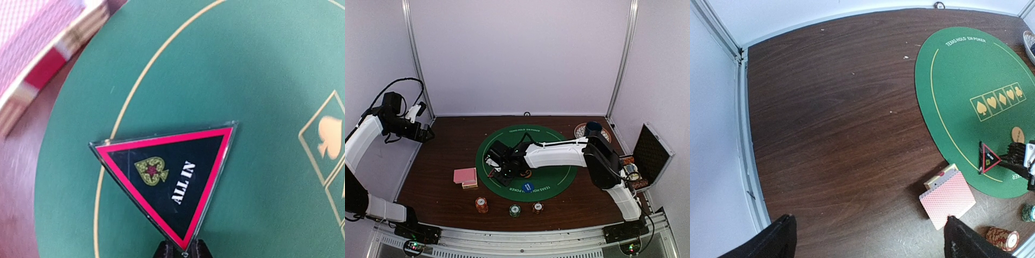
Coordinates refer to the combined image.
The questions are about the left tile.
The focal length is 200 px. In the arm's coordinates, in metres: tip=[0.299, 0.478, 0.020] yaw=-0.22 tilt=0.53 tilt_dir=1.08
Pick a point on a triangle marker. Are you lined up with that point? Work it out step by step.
Triangle marker: pixel (170, 181)
Where the gripper would land: (181, 249)
Error right in the image: about -0.005 m
Error up in the image: about 0.037 m
Image right, in the arm's axes = (cos(yaw), sin(yaw)) = (cos(-0.22), sin(-0.22)) = (0.976, -0.218)
Image up, in the arm's axes = (-sin(yaw), cos(yaw)) = (0.218, 0.976)
Move = error right * image right + error up * image up = -0.005 * (0.976, -0.218) + 0.037 * (0.218, 0.976) = (0.003, 0.037) m
New position = tip + move = (0.299, 0.478) + (0.003, 0.037) = (0.302, 0.515) m
Distance to move = sqrt(0.003^2 + 0.037^2) = 0.037 m
Lined up (within 0.02 m)? 0.037 >= 0.02, so no
